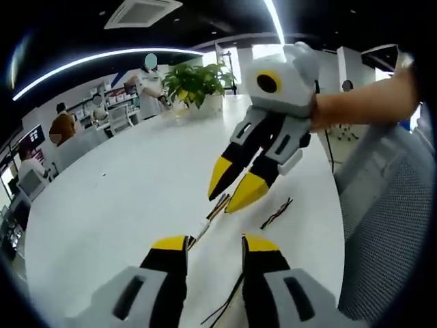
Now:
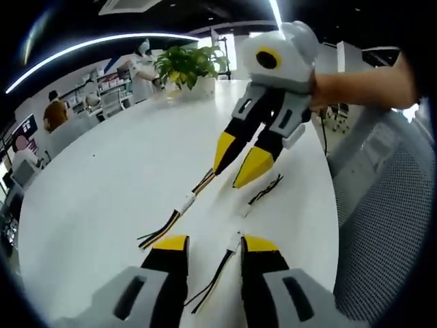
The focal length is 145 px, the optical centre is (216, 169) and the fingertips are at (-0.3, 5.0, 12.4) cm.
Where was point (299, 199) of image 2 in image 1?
[307, 219]
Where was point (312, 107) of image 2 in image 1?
[312, 130]
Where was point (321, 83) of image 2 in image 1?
[322, 104]
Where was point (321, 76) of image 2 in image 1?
[323, 98]
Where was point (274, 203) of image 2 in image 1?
[285, 225]
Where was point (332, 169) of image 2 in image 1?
[339, 186]
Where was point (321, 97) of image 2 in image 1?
[322, 119]
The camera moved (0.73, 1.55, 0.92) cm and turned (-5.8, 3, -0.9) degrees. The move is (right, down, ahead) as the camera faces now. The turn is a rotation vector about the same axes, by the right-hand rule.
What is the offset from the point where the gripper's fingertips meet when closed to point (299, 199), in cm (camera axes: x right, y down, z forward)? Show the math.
In image 1: (307, 219)
Lens distortion: too large to triangulate
Depth: about 17.4 cm
Right of the camera: about 11.5 cm
Down from the camera: about 4.1 cm
Offset = (right, down, depth) - fingertips = (11.5, 4.1, 17.4) - (-0.3, 5.0, 12.4) = (11.8, -0.9, 5.0) cm
Between the fingers? no
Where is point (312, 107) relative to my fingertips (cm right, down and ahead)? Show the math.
In image 1: (312, 130)
Lens distortion: too large to triangulate
Depth: about 15.7 cm
Right of the camera: about 13.5 cm
Down from the camera: about -8.7 cm
Offset = (right, down, depth) - fingertips = (13.5, -8.7, 15.7) - (-0.3, 5.0, 12.4) = (13.8, -13.7, 3.3) cm
Between the fingers? no
